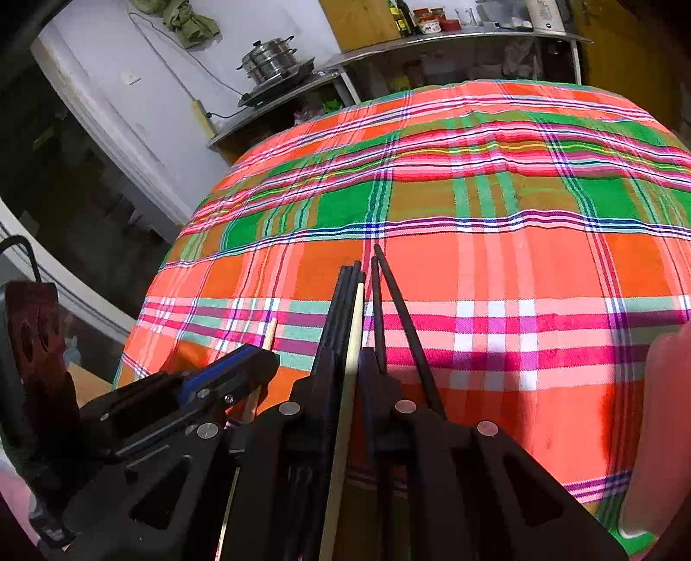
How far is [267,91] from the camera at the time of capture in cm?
86.6

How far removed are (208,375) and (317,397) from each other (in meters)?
0.073

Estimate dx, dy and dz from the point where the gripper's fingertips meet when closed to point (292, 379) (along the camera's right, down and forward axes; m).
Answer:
(-0.029, 0.012, 0.010)

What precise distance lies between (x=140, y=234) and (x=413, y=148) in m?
3.088

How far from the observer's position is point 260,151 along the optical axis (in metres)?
0.413

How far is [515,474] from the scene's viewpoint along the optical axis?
0.047 metres

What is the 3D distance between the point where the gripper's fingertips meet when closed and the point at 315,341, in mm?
23

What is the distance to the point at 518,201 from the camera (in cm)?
12.7

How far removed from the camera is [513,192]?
5.18 inches

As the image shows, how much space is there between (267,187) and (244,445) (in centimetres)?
26.8

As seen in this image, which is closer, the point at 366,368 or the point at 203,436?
the point at 203,436

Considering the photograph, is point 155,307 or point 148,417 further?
point 155,307

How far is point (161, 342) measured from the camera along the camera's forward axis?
0.710ft

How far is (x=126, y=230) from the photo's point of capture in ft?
6.908

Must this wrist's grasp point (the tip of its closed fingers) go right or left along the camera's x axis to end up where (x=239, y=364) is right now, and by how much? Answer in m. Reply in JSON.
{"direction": "left", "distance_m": 0.055}

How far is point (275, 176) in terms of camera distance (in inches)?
11.05

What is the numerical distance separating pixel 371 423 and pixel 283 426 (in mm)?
26

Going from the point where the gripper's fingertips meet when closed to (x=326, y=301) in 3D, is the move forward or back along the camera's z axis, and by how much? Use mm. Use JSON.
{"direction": "forward", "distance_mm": 25}

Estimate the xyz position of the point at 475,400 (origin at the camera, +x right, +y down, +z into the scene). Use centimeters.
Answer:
(5.5, 4.6, 9.4)

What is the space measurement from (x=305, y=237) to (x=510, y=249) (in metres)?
0.134

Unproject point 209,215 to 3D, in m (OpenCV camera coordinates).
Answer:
(-0.182, -0.102, 0.321)

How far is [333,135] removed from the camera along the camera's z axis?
311 millimetres

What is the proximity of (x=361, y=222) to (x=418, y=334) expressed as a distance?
85mm

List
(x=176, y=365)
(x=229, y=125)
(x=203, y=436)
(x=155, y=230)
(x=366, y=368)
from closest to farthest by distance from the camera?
(x=203, y=436)
(x=366, y=368)
(x=176, y=365)
(x=229, y=125)
(x=155, y=230)

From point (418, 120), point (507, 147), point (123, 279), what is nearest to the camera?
point (507, 147)

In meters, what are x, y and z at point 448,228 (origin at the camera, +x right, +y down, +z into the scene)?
(0.061, -0.035, 0.141)

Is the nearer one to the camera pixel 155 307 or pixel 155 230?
pixel 155 307
